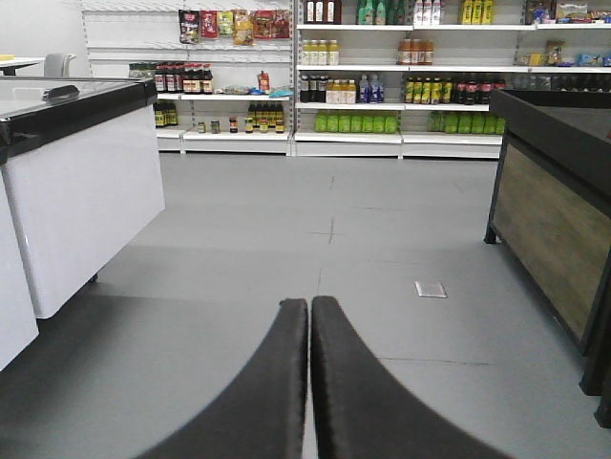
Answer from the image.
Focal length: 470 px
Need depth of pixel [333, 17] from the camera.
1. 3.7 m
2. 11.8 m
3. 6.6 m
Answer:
1
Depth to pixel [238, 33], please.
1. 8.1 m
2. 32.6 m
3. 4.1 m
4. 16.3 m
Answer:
3
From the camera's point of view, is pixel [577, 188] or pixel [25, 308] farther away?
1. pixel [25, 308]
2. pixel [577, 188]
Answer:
2
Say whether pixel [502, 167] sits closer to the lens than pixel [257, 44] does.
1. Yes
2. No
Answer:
1
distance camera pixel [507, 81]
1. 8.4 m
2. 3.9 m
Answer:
2
